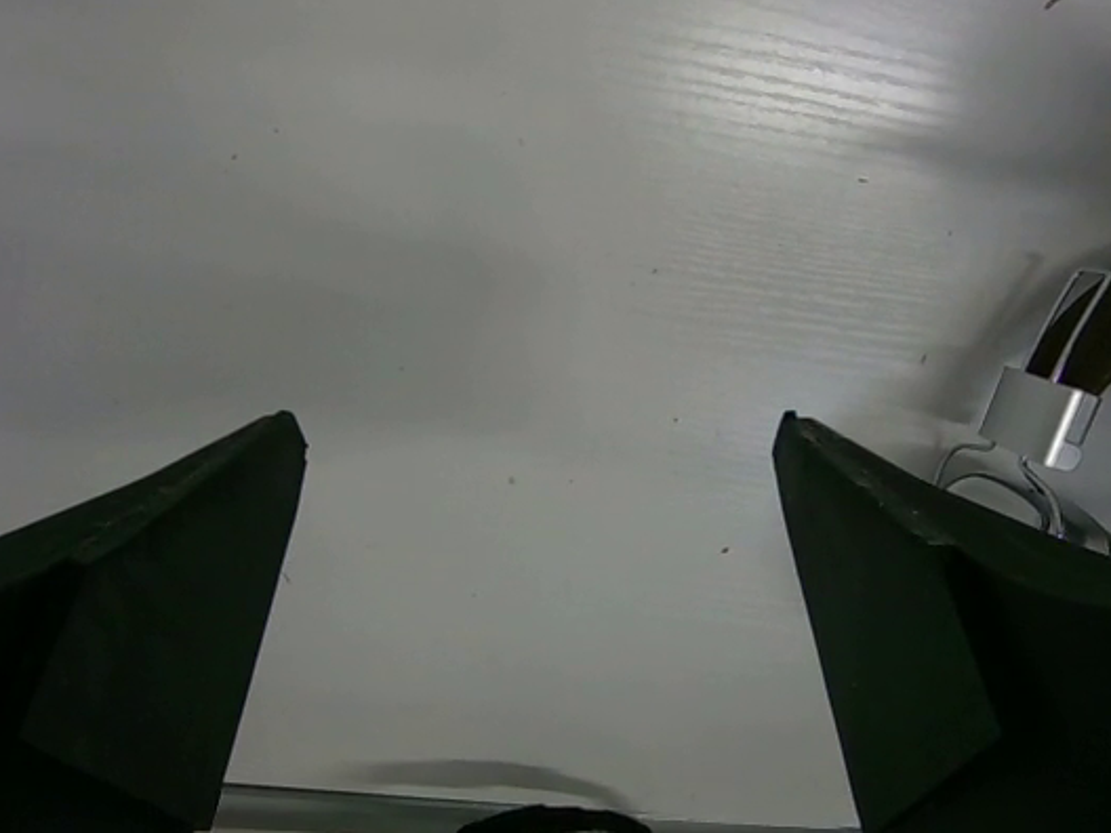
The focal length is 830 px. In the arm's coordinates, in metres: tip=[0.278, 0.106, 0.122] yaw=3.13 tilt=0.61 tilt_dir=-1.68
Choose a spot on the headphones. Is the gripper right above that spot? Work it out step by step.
Headphones: pixel (1109, 316)
Where the gripper would land: (526, 292)
Gap right in the image ~ 0.181 m
Gap up in the image ~ -0.007 m
Image right, in the arm's axes = (cos(yaw), sin(yaw)) = (cos(3.13), sin(3.13)) = (-1.000, 0.012)
Image up, in the arm's axes = (-sin(yaw), cos(yaw)) = (-0.012, -1.000)
Move = gap right * image right + gap up * image up = 0.181 * (-1.000, 0.012) + (-0.007) * (-0.012, -1.000) = (-0.181, 0.009) m
Goal = tip + move = (0.278, 0.106) + (-0.181, 0.009) = (0.097, 0.115) m
Length of the move = sqrt((-0.181)**2 + 0.009**2) = 0.181 m
Lined up (within 0.02 m)? 0.181 >= 0.02, so no
